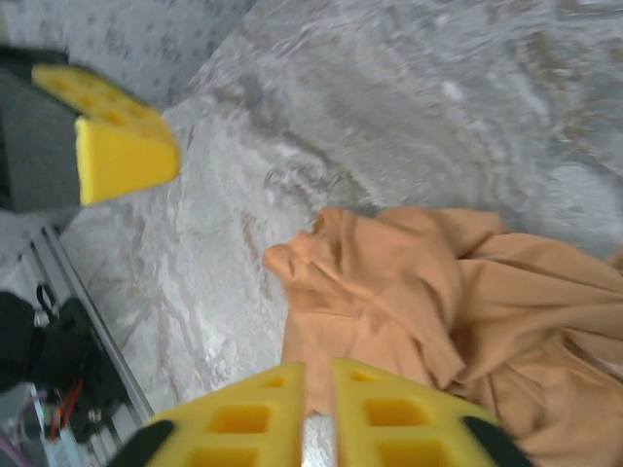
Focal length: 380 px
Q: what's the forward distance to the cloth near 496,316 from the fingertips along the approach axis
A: ~126 mm
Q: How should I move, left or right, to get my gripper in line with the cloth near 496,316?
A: right
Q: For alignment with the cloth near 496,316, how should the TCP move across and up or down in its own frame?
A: right 117 mm, down 79 mm
